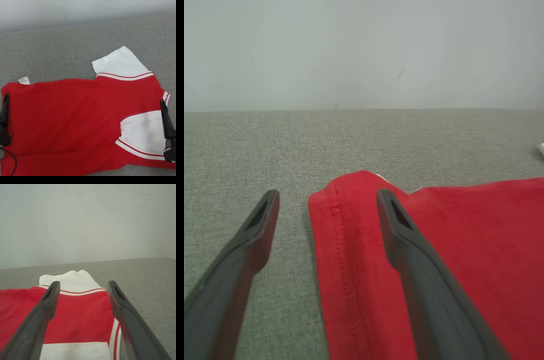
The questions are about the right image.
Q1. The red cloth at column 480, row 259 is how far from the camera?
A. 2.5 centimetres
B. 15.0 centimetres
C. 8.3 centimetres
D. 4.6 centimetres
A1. B. 15.0 centimetres

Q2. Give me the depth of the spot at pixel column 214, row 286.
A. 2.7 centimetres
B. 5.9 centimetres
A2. B. 5.9 centimetres

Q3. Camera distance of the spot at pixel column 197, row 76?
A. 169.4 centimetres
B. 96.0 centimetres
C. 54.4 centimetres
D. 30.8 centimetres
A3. D. 30.8 centimetres

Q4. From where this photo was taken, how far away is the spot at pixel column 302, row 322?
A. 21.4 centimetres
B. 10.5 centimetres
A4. B. 10.5 centimetres

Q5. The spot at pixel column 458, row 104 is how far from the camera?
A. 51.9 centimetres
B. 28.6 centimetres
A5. A. 51.9 centimetres

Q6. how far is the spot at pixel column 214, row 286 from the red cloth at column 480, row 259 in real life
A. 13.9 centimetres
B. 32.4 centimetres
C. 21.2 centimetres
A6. A. 13.9 centimetres

